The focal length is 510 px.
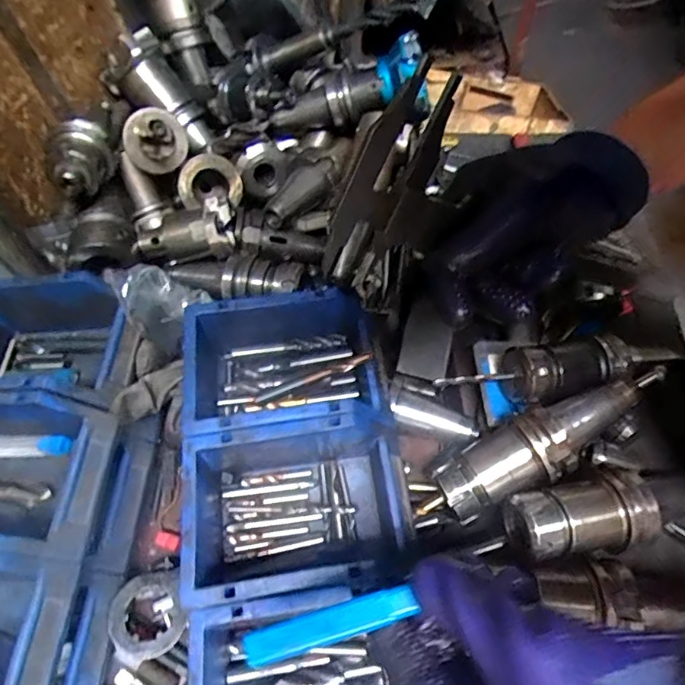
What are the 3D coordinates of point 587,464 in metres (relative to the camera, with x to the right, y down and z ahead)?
(0.205, 0.102, 0.426)

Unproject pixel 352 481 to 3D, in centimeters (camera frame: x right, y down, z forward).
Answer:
(0.8, 11.0, 40.1)

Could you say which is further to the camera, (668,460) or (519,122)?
(519,122)

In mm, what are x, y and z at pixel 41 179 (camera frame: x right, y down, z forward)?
(-291, -158, 492)

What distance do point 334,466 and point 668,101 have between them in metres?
0.34

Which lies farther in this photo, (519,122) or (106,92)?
(519,122)

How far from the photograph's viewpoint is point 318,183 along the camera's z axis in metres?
0.52

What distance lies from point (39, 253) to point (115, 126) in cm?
20.5

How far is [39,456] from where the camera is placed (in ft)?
1.33

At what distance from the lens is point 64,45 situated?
526mm

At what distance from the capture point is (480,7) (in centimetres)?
150.4

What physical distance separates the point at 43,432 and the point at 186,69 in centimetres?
46.8

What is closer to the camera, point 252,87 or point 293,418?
point 293,418

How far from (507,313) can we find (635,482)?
197 mm

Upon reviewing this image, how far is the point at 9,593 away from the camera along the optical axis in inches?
14.13

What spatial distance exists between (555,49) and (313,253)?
1.88 m

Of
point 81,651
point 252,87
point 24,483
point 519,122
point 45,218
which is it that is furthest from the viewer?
point 519,122

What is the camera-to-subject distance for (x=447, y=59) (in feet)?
4.55

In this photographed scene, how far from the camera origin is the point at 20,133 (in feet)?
1.54

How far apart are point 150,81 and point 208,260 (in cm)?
24.4

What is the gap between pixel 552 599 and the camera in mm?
355

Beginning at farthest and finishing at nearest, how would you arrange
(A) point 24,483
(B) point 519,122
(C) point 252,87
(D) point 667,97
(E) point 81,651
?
(B) point 519,122 → (C) point 252,87 → (A) point 24,483 → (E) point 81,651 → (D) point 667,97

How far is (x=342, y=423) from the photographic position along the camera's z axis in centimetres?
35.1
